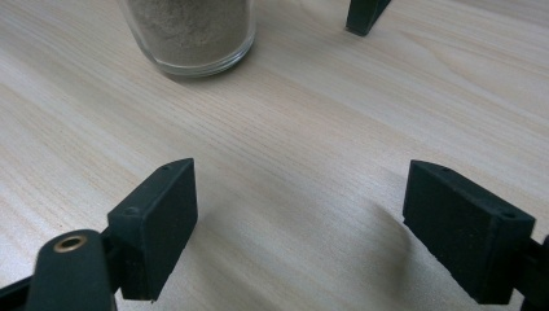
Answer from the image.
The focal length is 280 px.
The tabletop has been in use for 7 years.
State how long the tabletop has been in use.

7 years

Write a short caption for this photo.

A robot gripper is open over a light wooden tabletop near a glass of brownish powder.

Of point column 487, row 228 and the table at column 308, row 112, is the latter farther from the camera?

Yep

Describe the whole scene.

Two black gripper jaws reach in from the left and right edges above a pale wood-grain surface. A clear glass container filled with a grey-brown, powdery material stands near the top left. Part of another black object shows at the top, right of centre.

